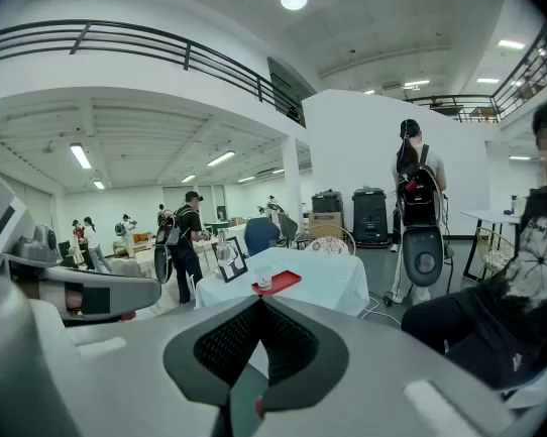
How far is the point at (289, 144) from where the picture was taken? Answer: 299 cm
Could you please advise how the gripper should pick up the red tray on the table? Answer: Grip it gently by its rim and keep it level so that anything on it doesn't slide off.
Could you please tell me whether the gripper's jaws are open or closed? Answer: Closed or nearly closed at the tips
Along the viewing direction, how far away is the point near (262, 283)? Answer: 57 cm
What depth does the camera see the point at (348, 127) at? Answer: 283 cm
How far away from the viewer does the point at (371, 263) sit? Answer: 200 cm
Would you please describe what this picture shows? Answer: A wide-angle view from a gripper shows a large white hall with a balcony, where several people, some wearing backpack-like gear, stand or sit around tables, including a nearby one with a pale cloth and a red tray.
